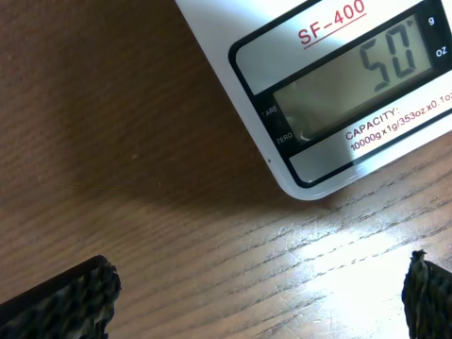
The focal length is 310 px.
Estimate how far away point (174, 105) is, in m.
0.123
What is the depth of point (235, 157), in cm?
12.7
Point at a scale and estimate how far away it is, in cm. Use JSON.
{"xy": [354, 76], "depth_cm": 10.2}
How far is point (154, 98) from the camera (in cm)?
12.3
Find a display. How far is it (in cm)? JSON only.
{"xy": [386, 64], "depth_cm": 10.2}
